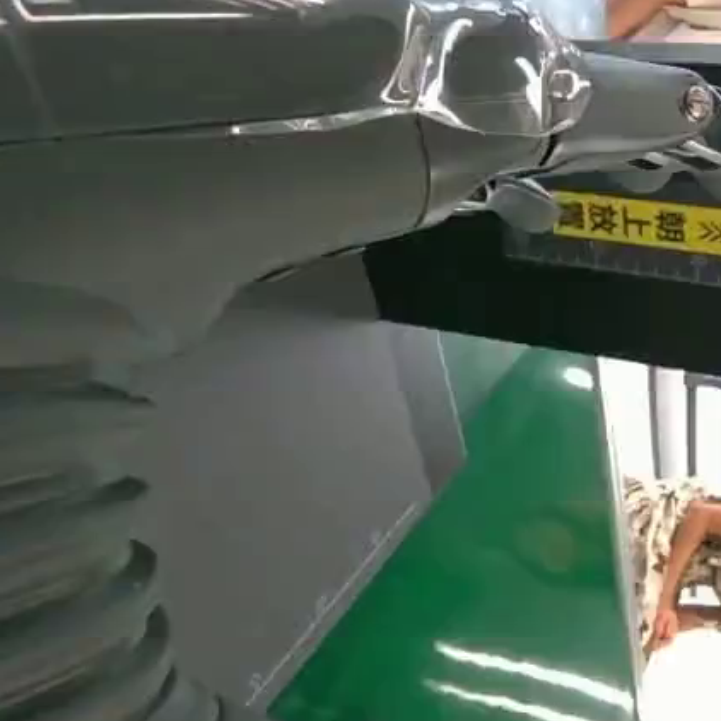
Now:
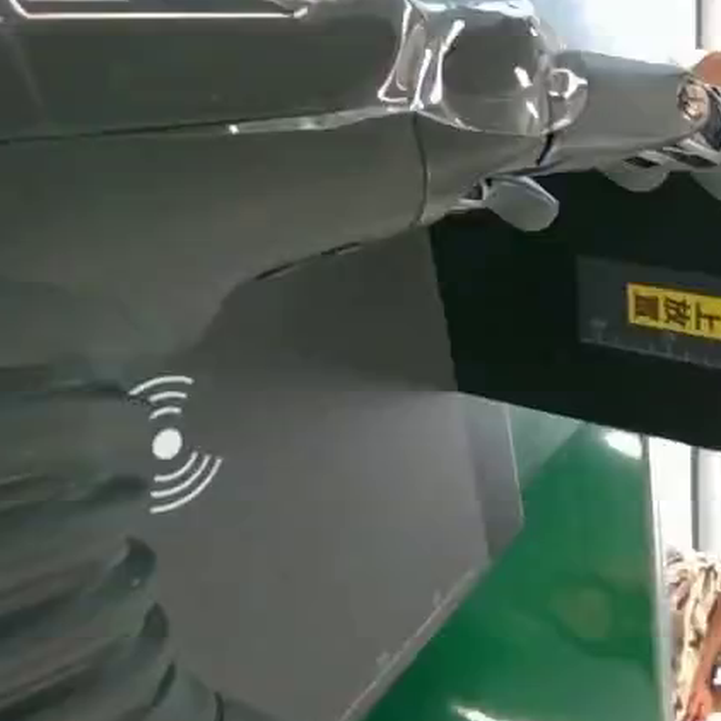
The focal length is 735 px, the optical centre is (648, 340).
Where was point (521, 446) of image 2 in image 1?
[458, 378]
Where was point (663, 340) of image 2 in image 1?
[590, 251]
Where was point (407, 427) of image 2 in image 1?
[328, 360]
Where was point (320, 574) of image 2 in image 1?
[242, 517]
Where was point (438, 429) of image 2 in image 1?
[363, 361]
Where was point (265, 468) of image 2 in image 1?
[165, 408]
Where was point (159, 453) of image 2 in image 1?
hidden
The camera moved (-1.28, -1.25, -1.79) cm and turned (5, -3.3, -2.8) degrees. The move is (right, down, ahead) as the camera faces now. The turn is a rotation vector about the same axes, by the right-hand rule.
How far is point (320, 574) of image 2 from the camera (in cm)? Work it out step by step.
Same point in image 1: (242, 517)
Lens distortion: small
With the camera's turn undone = (242, 517) rotated by (-5, 3.3, 2.8) degrees = (277, 561)
Shift in x = 277 - 320 = -43 px
Pixels from centre = 277 - 648 = -371 px
Depth = (focal length * move right - pixels from centre * move ahead) / shift = (735 * (-1.28) - (-371) * (-1.79)) / (-43) = (-940.8 - 664.09) / (-43) = -1604.89 / (-43) = 37.3 cm
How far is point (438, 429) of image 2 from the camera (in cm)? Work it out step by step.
Same point in image 1: (363, 361)
Lens distortion: small
With the camera's turn undone = (363, 361) rotated by (-5, 3.3, 2.8) degrees = (407, 412)
Shift in x = 407 - 438 = -31 px
Pixels from centre = 407 - 648 = -241 px
Depth = (focal length * move right - pixels from centre * move ahead) / shift = (735 * (-1.28) - (-241) * (-1.79)) / (-31) = (-940.8 - 431.39) / (-31) = -1372.19 / (-31) = 44.3 cm
